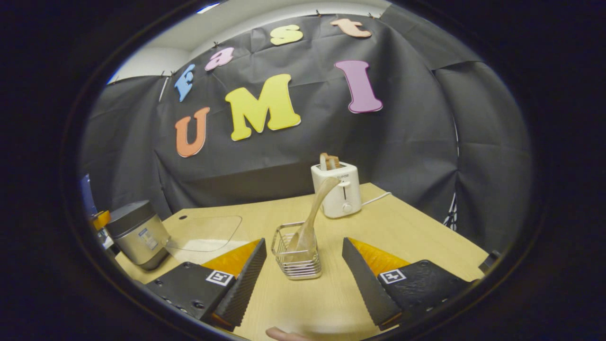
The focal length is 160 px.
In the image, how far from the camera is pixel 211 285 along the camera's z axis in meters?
0.056

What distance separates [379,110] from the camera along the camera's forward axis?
0.529 metres

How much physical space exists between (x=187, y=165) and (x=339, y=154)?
0.850m

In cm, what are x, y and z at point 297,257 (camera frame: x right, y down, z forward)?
(-0.5, 13.4, 22.7)

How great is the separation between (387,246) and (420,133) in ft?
1.881

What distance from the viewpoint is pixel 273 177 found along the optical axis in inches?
27.75

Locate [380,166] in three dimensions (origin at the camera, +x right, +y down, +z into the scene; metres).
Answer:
(0.363, -0.097, 0.639)

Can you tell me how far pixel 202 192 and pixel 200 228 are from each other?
0.359 m

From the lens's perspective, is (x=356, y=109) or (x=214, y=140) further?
(x=214, y=140)

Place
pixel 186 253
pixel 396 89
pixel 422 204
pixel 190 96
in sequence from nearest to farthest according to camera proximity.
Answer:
1. pixel 186 253
2. pixel 396 89
3. pixel 422 204
4. pixel 190 96

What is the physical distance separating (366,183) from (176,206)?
1.240 m

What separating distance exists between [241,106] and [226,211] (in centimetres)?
59.0

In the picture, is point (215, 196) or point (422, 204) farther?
point (215, 196)

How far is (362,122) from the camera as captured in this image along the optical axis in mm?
566

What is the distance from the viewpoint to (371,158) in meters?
0.636

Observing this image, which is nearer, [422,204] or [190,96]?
[422,204]

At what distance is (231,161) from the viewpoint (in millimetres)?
706

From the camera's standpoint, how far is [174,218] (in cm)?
66.2

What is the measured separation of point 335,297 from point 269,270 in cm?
15.4

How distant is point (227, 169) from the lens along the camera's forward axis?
71.7cm

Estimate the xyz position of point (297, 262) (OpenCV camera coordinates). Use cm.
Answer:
(-0.5, 14.7, 23.0)

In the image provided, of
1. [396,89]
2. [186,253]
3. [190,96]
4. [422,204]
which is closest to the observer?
[186,253]

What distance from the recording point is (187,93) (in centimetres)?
65.2
